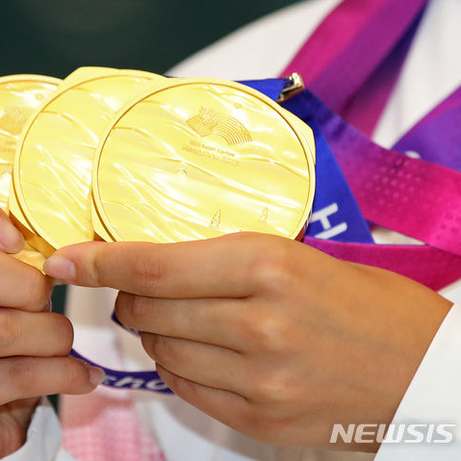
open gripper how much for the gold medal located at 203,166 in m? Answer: 0.073 meters.
